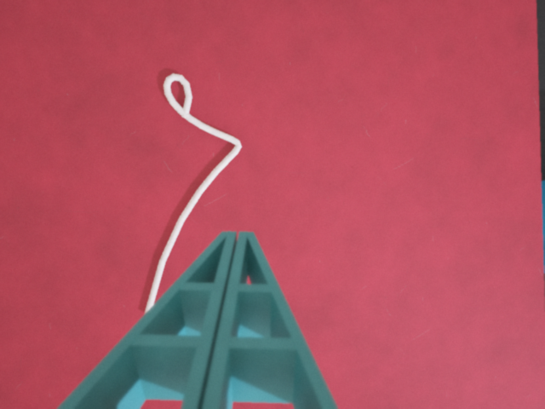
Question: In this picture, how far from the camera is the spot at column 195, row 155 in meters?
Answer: 0.320 m

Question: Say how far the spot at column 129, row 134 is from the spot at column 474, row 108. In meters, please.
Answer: 0.357 m

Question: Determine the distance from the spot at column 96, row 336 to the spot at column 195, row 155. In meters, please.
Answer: 0.202 m

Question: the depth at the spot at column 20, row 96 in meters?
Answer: 0.288 m

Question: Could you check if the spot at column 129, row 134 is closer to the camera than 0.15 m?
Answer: No

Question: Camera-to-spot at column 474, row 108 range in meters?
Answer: 0.363 m

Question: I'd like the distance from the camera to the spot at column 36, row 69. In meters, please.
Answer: 0.287 m

